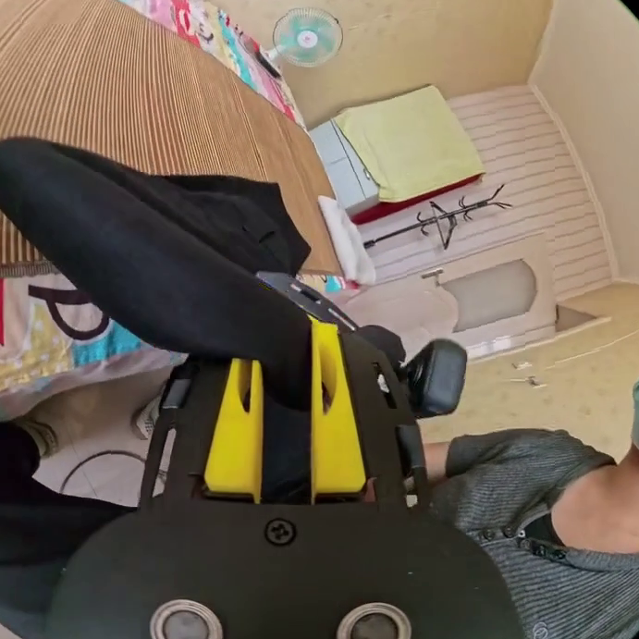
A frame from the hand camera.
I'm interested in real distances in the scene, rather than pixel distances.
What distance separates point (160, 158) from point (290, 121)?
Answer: 1.02 m
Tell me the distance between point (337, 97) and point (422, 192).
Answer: 1.15 m
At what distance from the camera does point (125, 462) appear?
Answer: 0.67 m
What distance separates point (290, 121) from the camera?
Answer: 1.07 m
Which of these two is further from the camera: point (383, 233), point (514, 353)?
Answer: Point (383, 233)
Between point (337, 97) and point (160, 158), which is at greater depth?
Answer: Point (337, 97)
